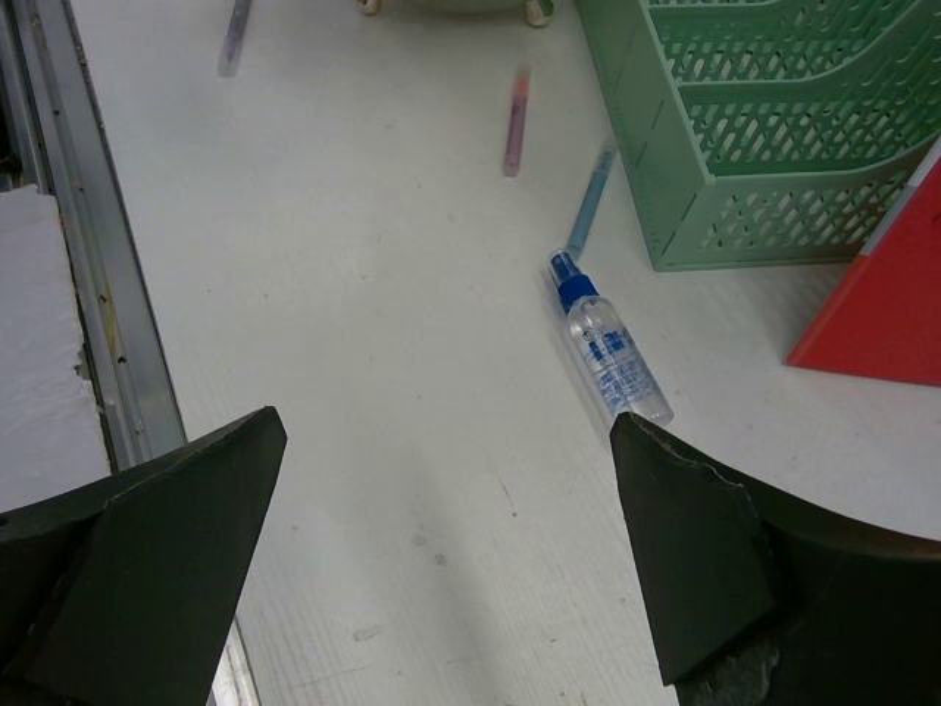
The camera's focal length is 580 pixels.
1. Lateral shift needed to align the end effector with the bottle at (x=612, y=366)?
Right 89 millimeters.
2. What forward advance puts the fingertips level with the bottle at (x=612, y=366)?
133 millimeters.
